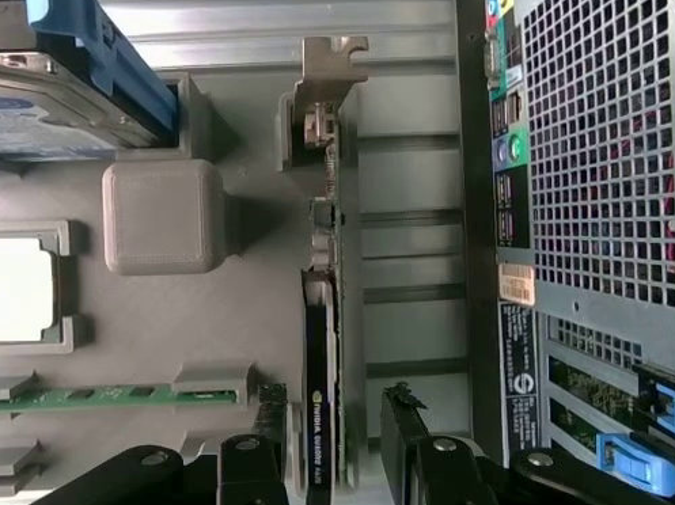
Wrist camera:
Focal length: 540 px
Query: Between the gpu located at x=322, y=300 and the tray located at x=247, y=312, what's closest to the camera?
Result: the gpu
Query: depth from camera for the case located at x=599, y=111
Result: 17.8 cm
Query: How far does the point at x=15, y=171 lie from the point of view of this shot?
Result: 25.4 cm
Query: Along the viewing direction, how far away is the point at x=205, y=182?
Result: 13.3 cm
